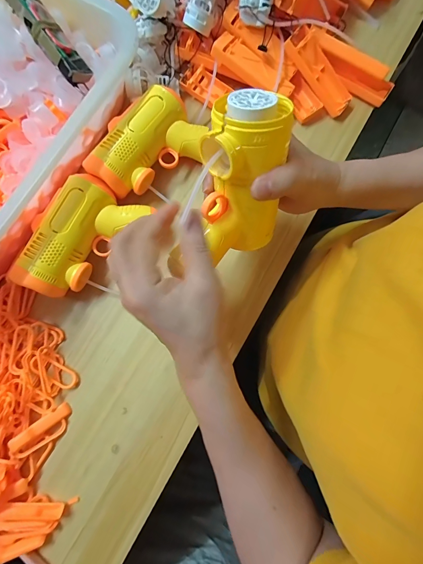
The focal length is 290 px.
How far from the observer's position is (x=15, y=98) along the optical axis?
33.4cm

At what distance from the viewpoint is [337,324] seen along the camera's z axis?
0.777ft

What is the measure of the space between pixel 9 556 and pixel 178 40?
0.600 metres

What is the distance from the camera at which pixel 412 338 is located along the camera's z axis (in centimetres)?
18.0

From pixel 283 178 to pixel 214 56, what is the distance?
0.808 ft

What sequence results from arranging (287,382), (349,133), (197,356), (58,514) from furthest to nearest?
(349,133) > (58,514) > (287,382) > (197,356)

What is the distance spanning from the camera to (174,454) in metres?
0.329

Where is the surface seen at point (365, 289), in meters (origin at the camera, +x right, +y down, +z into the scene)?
(0.121, 0.006, 0.226)

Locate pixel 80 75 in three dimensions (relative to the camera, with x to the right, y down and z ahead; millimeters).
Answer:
(-146, -231, 319)

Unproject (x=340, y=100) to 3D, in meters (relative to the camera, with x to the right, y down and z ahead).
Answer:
(0.170, -0.239, 0.370)

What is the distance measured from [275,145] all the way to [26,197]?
261mm

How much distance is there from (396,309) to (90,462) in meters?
0.336

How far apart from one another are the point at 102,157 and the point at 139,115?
6.4 centimetres

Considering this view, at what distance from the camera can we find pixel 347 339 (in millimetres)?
219

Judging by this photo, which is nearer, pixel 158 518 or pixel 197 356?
pixel 197 356

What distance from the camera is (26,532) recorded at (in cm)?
30.2

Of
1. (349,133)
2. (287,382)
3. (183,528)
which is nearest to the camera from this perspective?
(287,382)

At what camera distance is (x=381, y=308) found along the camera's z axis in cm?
20.5

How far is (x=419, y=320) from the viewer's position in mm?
180

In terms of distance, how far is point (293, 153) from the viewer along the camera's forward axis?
0.233 metres

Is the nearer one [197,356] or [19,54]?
[197,356]

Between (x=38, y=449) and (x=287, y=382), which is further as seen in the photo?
(x=38, y=449)

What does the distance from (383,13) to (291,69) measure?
0.191 meters
